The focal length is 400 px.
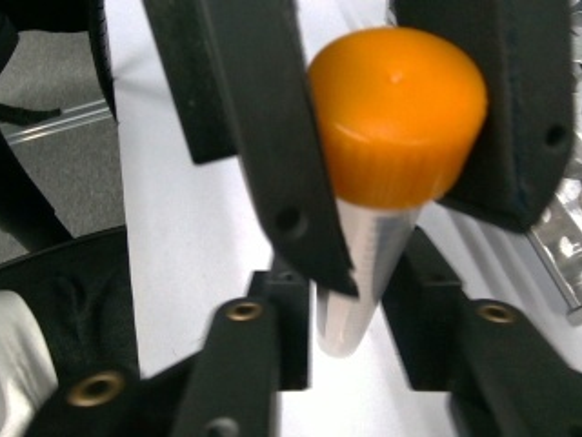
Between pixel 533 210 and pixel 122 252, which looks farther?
pixel 122 252

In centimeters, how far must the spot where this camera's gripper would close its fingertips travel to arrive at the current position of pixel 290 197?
7.4

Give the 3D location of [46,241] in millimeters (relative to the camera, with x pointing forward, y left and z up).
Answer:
(491, 297, -28)

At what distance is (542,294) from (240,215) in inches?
6.55

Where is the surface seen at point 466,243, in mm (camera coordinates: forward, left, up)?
(209, -95, -13)

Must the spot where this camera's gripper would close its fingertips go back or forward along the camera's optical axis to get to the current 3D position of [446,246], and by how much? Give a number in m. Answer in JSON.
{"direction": "forward", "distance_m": 0.098}

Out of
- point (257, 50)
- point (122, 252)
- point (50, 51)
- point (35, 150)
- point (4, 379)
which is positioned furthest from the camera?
point (50, 51)

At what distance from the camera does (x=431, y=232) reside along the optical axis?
0.705 ft

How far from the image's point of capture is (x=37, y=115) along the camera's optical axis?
1207mm

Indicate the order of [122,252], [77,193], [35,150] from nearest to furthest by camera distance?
[122,252] → [77,193] → [35,150]

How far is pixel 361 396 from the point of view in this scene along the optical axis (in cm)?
18.3

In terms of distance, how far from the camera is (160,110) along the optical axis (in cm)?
28.4

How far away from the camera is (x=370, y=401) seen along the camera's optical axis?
181mm

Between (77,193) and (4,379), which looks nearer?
(4,379)

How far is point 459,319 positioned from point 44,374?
33.6cm

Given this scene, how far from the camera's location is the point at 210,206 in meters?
0.242

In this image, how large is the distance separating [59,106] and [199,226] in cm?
127.1

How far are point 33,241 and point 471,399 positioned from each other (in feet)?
1.781

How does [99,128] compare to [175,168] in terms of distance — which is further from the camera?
[99,128]

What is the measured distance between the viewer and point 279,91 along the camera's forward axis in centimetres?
4.0

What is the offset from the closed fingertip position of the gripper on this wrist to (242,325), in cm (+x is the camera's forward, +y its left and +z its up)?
(-4.8, 2.1, -1.1)

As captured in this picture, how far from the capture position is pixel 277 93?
0.133 ft

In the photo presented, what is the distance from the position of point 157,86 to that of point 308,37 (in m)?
0.119

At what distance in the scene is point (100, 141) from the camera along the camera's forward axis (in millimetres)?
1168

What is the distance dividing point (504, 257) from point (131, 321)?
0.280m

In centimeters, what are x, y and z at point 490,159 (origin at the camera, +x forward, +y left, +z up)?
(5.1, -2.6, 0.8)

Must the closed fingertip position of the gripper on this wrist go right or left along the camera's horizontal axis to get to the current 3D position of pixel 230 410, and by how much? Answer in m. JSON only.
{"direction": "left", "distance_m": 0.021}
